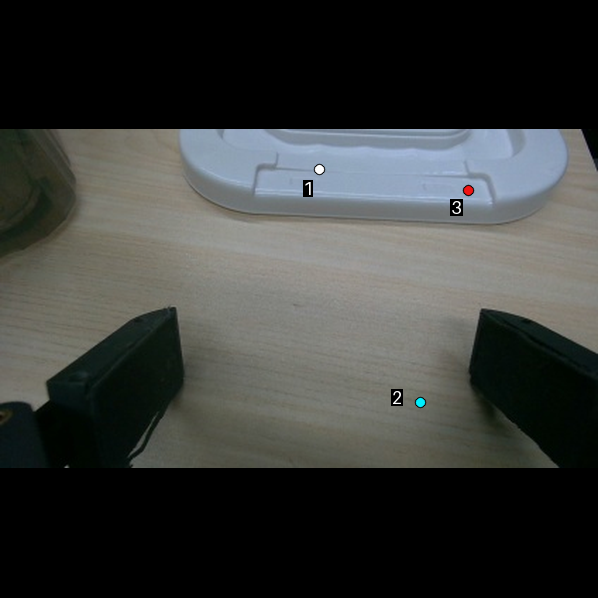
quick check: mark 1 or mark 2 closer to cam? mark 2
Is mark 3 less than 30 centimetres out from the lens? yes
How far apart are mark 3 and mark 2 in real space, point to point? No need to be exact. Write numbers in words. eight centimetres
